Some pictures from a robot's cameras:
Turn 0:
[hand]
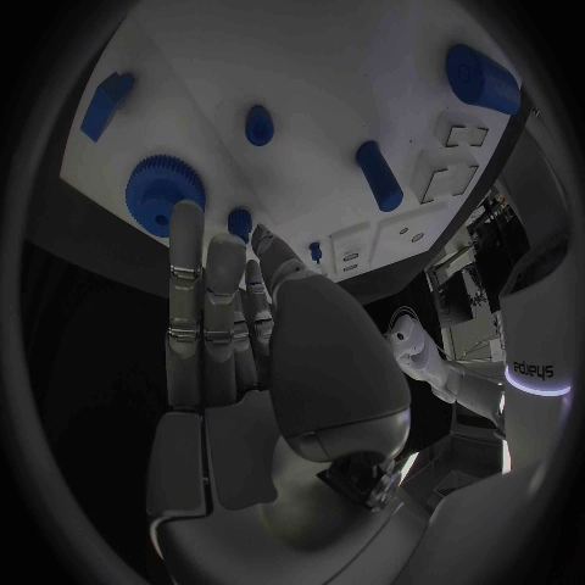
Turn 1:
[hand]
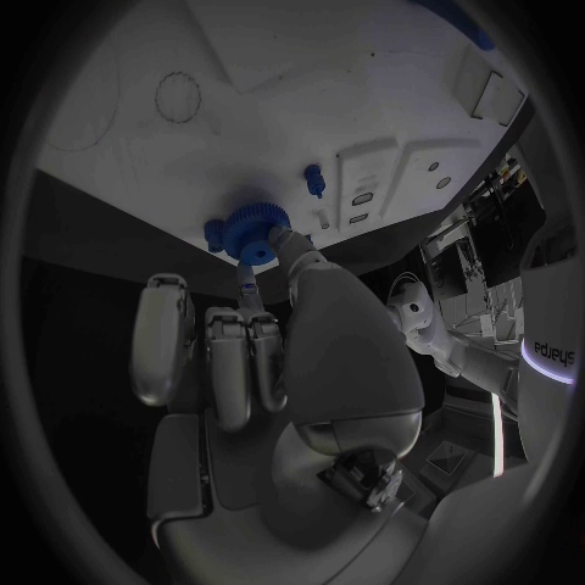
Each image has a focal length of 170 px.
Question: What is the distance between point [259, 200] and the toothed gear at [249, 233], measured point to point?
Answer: About 2.5 cm apart.

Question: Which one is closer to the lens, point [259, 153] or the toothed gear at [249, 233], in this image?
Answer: Point [259, 153], it seems.

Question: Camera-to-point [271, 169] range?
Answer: Roughly 10.7 cm.

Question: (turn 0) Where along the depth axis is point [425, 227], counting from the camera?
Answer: The depth is 18.9 cm.

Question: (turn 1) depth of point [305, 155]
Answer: 10.2 cm or so.

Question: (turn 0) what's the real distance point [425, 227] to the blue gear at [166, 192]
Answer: It comes to 30.7 cm.

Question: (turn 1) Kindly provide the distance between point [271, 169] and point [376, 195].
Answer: That's roughly 11.5 cm.

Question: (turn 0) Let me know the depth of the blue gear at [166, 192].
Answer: 7.9 cm or so.

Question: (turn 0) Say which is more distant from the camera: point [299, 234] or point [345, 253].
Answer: Point [345, 253] lies farther out.

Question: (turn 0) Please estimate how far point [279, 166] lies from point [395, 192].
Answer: About 7.0 cm, straight-line.

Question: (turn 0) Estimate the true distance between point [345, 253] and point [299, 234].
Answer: ~7.8 cm

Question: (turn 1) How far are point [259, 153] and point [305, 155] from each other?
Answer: Roughly 3.4 cm.

